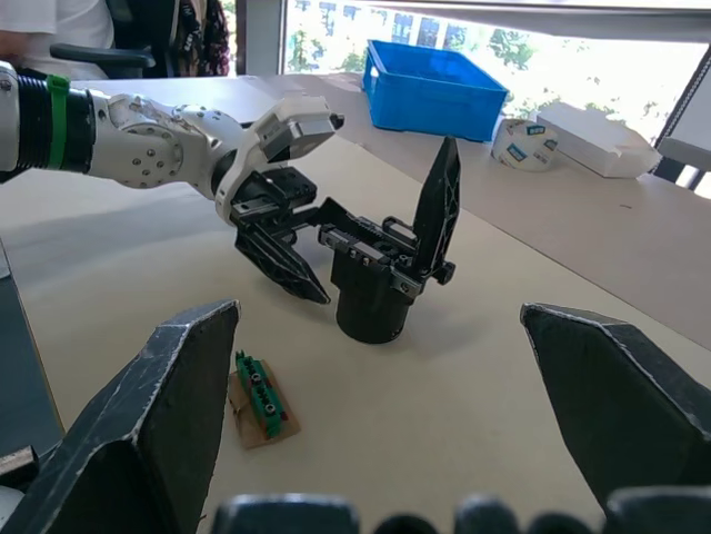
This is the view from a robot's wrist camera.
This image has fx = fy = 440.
[request] Distance between pixel column 149, row 216 and pixel column 153, row 246 please
Report lengths in cm. Round it. Answer in a sentence.
[reply] It's about 5 cm.
[request] distance from pixel column 291, row 475 to pixel column 441, row 245? Report lengths in cm. Round it. Tell me briefly.
[reply] Best guess: 14 cm.
[request] Is pixel column 153, row 246 nearer to the point the photo was taken from than pixel column 291, row 475?
[reply] Nope
[request] Less than 40 cm between the lens and pixel column 336, row 425?
[reply] Yep
[request] Find the depth of pixel column 441, row 245. Report lengths in cm. Round it. Tell me briefly.
[reply] Close to 24 cm.
